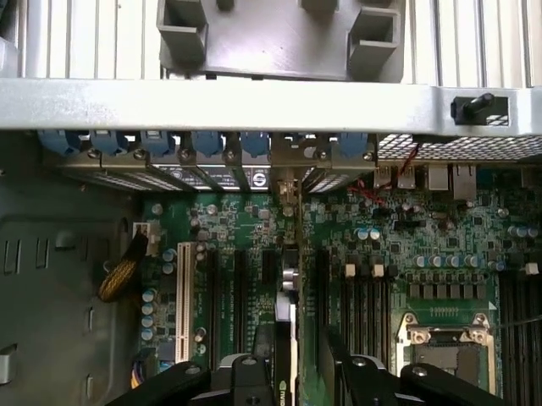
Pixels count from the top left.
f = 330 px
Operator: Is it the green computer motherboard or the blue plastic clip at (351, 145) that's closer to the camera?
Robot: The blue plastic clip.
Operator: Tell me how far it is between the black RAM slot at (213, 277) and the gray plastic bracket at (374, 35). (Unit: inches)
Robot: 9.0 inches.
